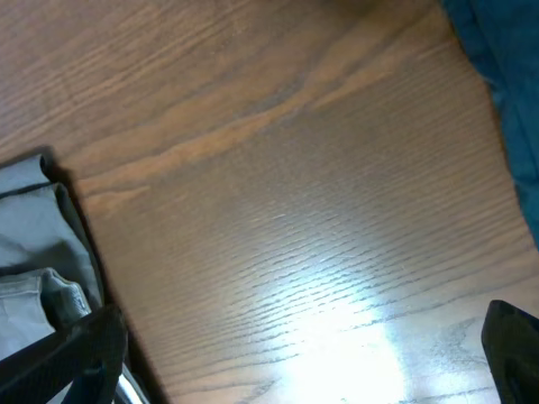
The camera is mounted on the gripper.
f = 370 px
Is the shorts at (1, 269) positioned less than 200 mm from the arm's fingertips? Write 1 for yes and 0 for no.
0

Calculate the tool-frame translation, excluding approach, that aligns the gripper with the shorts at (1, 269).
left by 264 mm, down by 116 mm

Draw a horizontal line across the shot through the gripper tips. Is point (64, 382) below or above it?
below

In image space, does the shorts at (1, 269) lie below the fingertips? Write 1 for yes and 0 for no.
0

